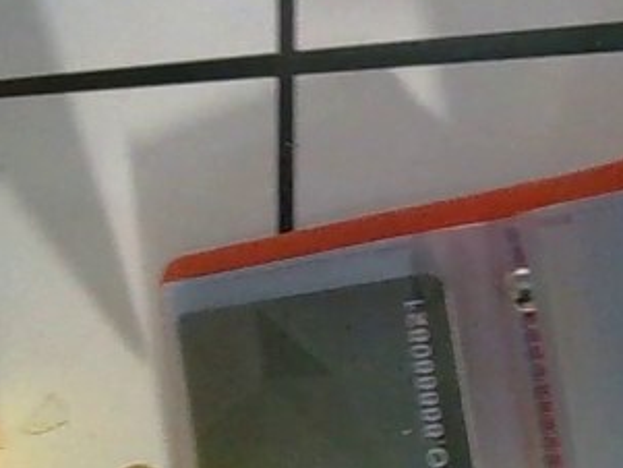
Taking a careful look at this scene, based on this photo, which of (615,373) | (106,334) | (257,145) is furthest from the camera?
(106,334)

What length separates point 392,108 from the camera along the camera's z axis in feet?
0.420

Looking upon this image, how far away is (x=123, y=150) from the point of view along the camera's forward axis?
16.4cm

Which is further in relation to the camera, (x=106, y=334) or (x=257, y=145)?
(x=106, y=334)

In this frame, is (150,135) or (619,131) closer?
(619,131)

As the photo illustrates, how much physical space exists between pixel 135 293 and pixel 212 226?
0.024m

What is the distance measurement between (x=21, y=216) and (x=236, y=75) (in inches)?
2.61

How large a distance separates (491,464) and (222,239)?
0.063 m

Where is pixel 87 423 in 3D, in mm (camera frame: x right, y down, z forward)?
(-46, 39, 174)

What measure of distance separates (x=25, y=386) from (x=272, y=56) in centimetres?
9.6

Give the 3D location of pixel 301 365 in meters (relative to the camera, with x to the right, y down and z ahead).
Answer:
(-0.001, 0.021, 0.129)

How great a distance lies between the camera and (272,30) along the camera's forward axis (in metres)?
0.141

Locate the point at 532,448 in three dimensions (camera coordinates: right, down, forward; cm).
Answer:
(3.1, 3.0, 11.0)

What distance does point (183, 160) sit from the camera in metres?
0.155

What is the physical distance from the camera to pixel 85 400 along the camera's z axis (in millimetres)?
174

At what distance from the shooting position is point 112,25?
164 mm

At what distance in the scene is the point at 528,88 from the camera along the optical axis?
114mm

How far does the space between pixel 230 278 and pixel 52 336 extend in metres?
0.060

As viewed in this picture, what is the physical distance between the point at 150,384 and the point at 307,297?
5.0 cm

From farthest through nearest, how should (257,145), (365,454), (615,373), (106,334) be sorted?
(106,334), (257,145), (365,454), (615,373)

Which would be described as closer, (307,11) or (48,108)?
(307,11)

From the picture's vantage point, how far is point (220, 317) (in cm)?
13.9

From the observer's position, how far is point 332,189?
0.135m
